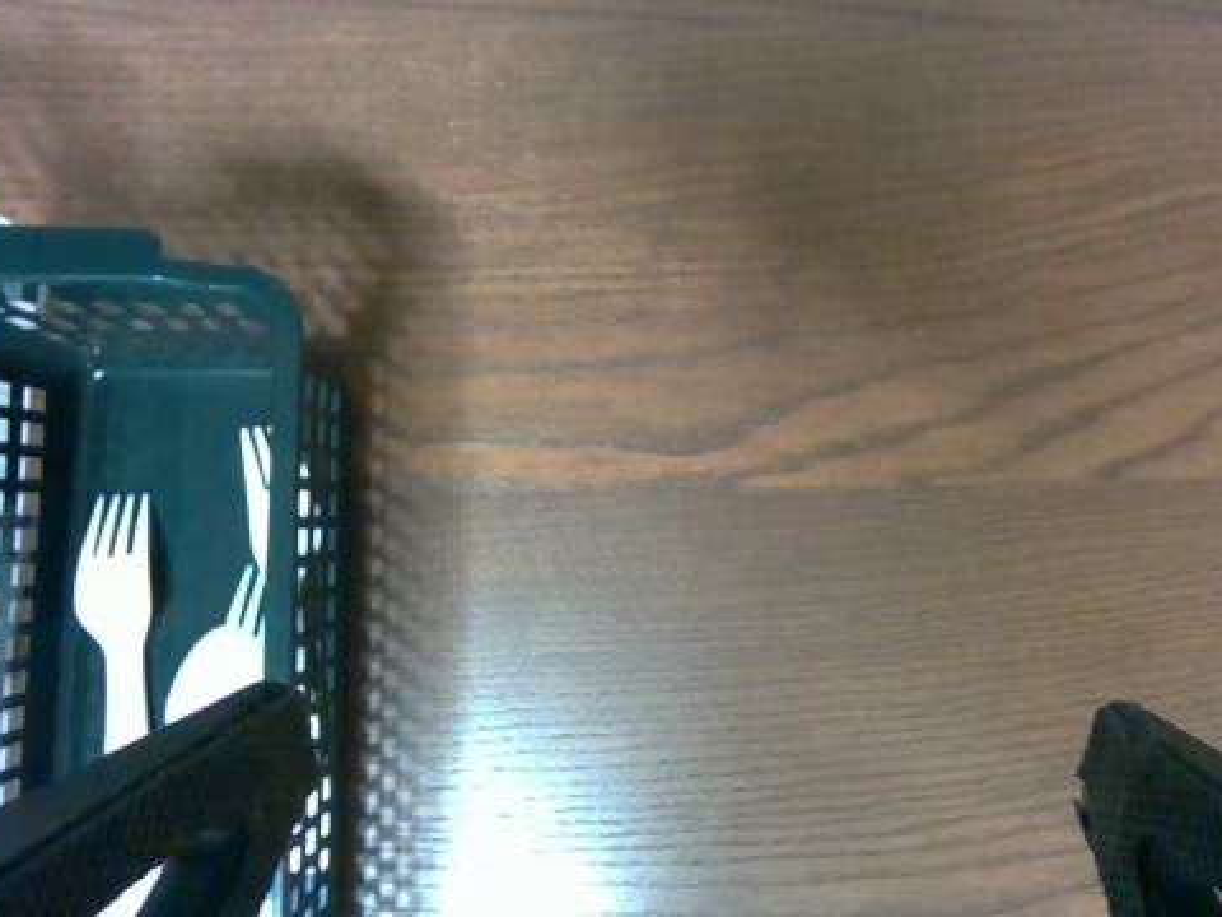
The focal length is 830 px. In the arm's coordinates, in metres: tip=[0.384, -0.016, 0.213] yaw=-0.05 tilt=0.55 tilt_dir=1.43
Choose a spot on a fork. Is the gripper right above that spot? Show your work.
Fork: pixel (113, 569)
Where the gripper would land: (661, 614)
Gap right in the image ≈ -0.200 m
Gap up in the image ≈ 0.016 m
Image right, in the arm's axes = (cos(yaw), sin(yaw)) = (cos(-0.05), sin(-0.05)) = (0.999, -0.050)
Image up, in the arm's axes = (-sin(yaw), cos(yaw)) = (0.050, 0.999)
Move = gap right · image right + gap up · image up = -0.200 · (0.999, -0.050) + 0.016 · (0.050, 0.999) = (-0.199, 0.026) m
New position = tip + move = (0.384, -0.016) + (-0.199, 0.026) = (0.185, 0.010) m
Length of the move = √((-0.199)² + 0.026²) = 0.201 m
Lined up (within 0.02 m)? 0.201 ≥ 0.02, so no
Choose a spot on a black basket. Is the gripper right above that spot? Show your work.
Black basket: pixel (90, 357)
Where the gripper would land: (661, 614)
Gap right in the image ≈ -0.209 m
Gap up in the image ≈ 0.093 m
Image right, in the arm's axes = (cos(yaw), sin(yaw)) = (cos(-0.05), sin(-0.05)) = (0.999, -0.050)
Image up, in the arm's axes = (-sin(yaw), cos(yaw)) = (0.050, 0.999)
Move = gap right · image right + gap up · image up = -0.209 · (0.999, -0.050) + 0.093 · (0.050, 0.999) = (-0.204, 0.103) m
New position = tip + move = (0.384, -0.016) + (-0.204, 0.103) = (0.180, 0.087) m
Length of the move = √((-0.204)² + 0.103²) = 0.229 m
Lined up (within 0.02 m)? 0.229 ≥ 0.02, so no
